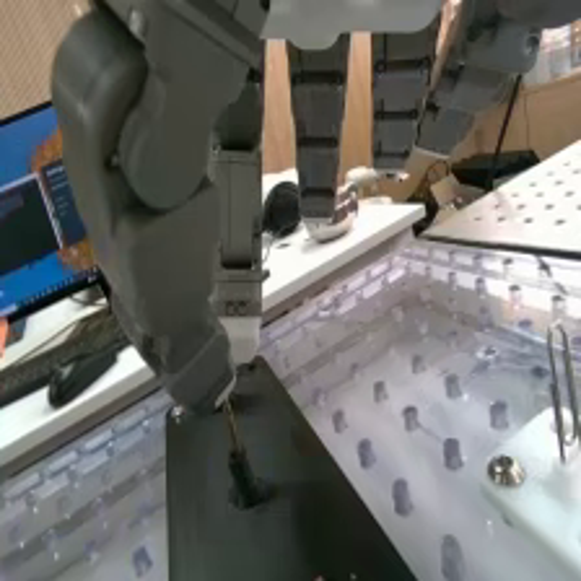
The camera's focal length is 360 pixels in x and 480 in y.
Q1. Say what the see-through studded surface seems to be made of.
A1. clear plastic

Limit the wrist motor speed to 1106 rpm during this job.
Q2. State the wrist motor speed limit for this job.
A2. 1106 rpm

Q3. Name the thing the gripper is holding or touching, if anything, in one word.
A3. rod

Q4. How far away from the viewer does the point at (68, 198) sit? Answer in a sentence.
A4. The point at (68, 198) is at a depth of 821 mm.

Q5. Work out how far the point at (47, 268) is from the camera's viewpoint. Answer in a sentence.
A5. The camera is separated from the point at (47, 268) by 822 mm.

Q6. distance camera the point at (330, 470)
Answer in a sentence.
A6. Seen from the camera, the point at (330, 470) lies at a depth of 140 mm.

Q7. between the metal knob at (507, 470) and the screen at (32, 234) which is further from camera
Answer in a sentence.
A7. Of the metal knob at (507, 470) and the screen at (32, 234), the one with the larger depth is the screen.

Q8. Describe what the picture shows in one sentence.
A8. A grey robotic hand pinches a thin rod above a flat black surface, with a clear studded plastic surface around it and a desk with a monitor and mouse in the background.

